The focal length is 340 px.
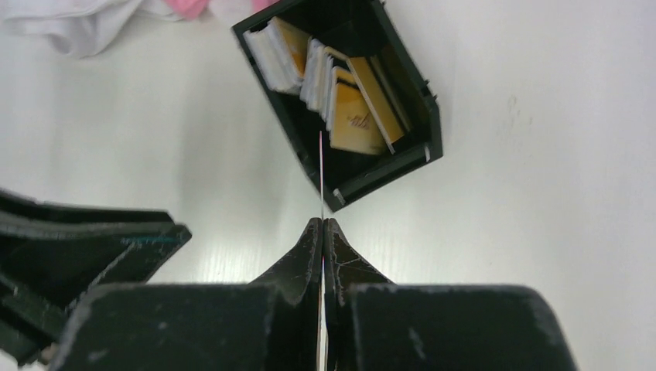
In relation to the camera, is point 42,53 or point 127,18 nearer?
point 127,18

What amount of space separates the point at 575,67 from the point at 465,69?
112mm

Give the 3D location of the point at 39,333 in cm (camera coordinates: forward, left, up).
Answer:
(17.1, 14.8, -7.5)

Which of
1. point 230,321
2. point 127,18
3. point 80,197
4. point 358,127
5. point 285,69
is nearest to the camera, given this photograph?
point 230,321

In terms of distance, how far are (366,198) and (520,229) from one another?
16.2 cm

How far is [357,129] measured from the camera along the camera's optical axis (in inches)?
11.94

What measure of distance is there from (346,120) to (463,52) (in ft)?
0.514

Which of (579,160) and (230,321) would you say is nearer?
(230,321)

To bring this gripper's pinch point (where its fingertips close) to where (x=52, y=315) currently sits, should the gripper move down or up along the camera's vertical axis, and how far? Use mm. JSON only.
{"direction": "down", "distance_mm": 48}

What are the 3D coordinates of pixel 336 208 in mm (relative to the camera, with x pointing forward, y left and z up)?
(315, -10, -20)

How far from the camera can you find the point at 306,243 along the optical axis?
0.108m

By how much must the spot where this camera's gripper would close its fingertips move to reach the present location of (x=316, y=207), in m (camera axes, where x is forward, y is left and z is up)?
(0.203, 0.009, -0.005)

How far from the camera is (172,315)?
32 mm

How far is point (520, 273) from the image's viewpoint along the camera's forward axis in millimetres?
343

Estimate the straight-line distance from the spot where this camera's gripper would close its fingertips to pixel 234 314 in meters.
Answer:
0.118

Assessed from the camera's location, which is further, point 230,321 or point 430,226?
point 430,226

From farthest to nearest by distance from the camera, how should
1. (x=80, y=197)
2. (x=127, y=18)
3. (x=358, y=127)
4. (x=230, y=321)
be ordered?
(x=80, y=197) → (x=127, y=18) → (x=358, y=127) → (x=230, y=321)

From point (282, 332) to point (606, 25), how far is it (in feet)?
1.487

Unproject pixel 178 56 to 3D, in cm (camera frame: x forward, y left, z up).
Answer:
(35.6, 15.9, 13.9)

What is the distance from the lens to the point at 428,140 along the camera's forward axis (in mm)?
296

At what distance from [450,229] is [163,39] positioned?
36.5cm

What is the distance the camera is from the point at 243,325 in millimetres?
31

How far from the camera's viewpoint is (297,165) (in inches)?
13.85

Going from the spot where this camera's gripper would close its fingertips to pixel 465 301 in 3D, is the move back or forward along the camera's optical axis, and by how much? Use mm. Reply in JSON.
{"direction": "back", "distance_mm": 117}

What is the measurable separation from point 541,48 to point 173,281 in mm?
456

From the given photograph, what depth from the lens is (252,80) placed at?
354 mm

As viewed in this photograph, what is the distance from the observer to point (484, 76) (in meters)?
0.343
